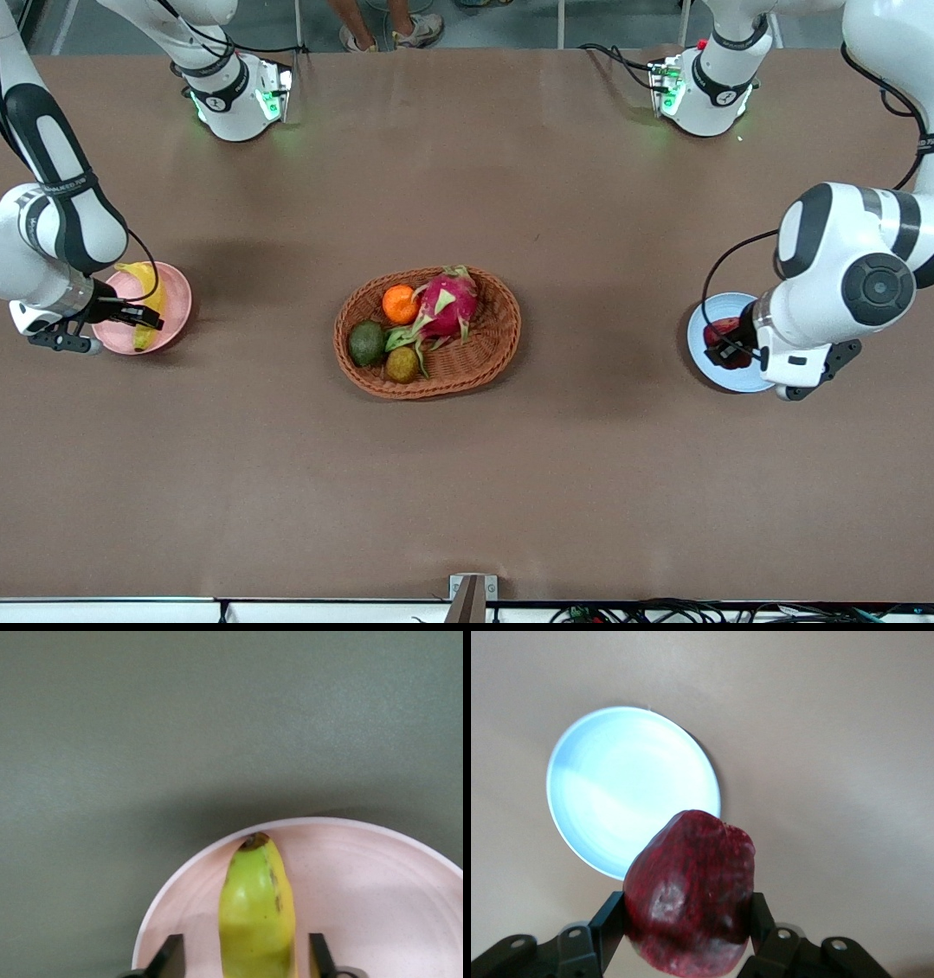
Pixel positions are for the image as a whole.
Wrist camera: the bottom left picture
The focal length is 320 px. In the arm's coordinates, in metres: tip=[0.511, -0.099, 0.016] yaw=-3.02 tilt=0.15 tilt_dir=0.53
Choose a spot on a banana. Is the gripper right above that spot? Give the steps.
Banana: pixel (257, 941)
Where the gripper would land: (245, 947)
Error right in the picture ≈ 0.010 m
Error up in the picture ≈ 0.013 m
Picture right, in the arm's axes = (cos(yaw), sin(yaw)) = (cos(-3.02), sin(-3.02)) = (-0.993, -0.121)
Picture up, in the arm's axes = (-sin(yaw), cos(yaw)) = (0.121, -0.993)
Move = error right × picture right + error up × picture up = 0.010 × (-0.993, -0.121) + 0.013 × (0.121, -0.993) = (-0.008, -0.014) m
Goal = tip + move = (0.511, -0.099) + (-0.008, -0.014) = (0.503, -0.113) m
Distance to move = √((-0.008)² + (-0.014)²) = 0.016 m
Lined up (within 0.02 m)? 0.016 < 0.02, so yes
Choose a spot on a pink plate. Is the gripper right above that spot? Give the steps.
Pink plate: pixel (398, 904)
Where the gripper would land: (245, 947)
Error right in the picture ≈ 0.079 m
Error up in the picture ≈ 0.019 m
Picture right, in the arm's axes = (cos(yaw), sin(yaw)) = (cos(-3.02), sin(-3.02)) = (-0.993, -0.121)
Picture up, in the arm's axes = (-sin(yaw), cos(yaw)) = (0.121, -0.993)
Move = error right × picture right + error up × picture up = 0.079 × (-0.993, -0.121) + 0.019 × (0.121, -0.993) = (-0.076, -0.028) m
Goal = tip + move = (0.511, -0.099) + (-0.076, -0.028) = (0.435, -0.127) m
Distance to move = √((-0.076)² + (-0.028)²) = 0.081 m
Lined up (within 0.02 m)? 0.081 ≥ 0.02, so no
